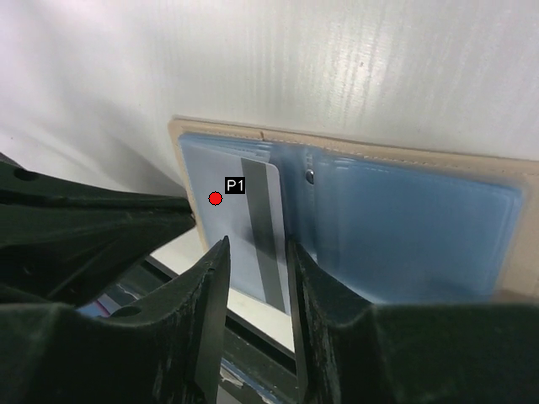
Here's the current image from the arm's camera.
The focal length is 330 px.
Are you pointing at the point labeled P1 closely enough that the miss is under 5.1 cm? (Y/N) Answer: Y
